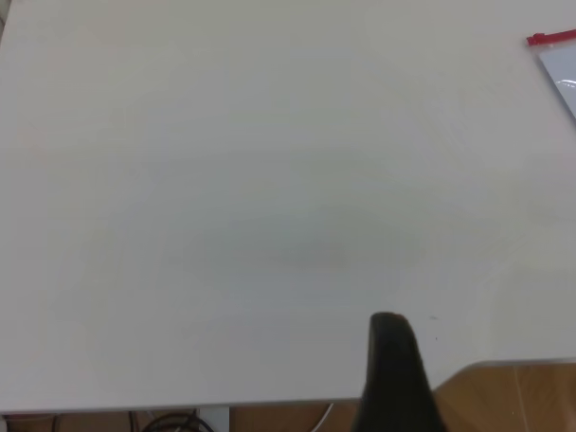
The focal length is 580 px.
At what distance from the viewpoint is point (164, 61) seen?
0.604 metres

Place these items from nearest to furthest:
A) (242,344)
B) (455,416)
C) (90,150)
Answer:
(242,344)
(90,150)
(455,416)

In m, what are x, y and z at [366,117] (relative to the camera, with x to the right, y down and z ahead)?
(0.076, -0.095, 0.562)

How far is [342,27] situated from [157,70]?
0.198m

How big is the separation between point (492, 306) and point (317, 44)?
316 millimetres

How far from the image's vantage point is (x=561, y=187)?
0.519 m

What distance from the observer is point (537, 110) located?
55.7cm

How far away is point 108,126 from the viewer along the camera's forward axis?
57.0 cm

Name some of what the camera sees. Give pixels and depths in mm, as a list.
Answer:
- bag (574, 72): 573 mm

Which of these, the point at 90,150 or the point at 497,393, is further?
the point at 497,393

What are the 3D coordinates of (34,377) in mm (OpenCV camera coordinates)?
(-199, 127, 463)

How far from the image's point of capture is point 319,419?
1.184 m

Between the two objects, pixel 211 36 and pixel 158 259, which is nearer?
pixel 158 259

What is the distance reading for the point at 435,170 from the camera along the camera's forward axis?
53.3cm

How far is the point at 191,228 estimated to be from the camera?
516 millimetres

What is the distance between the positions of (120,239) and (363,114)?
0.256 m

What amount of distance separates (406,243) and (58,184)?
12.67 inches

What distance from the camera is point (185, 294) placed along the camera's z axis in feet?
1.602
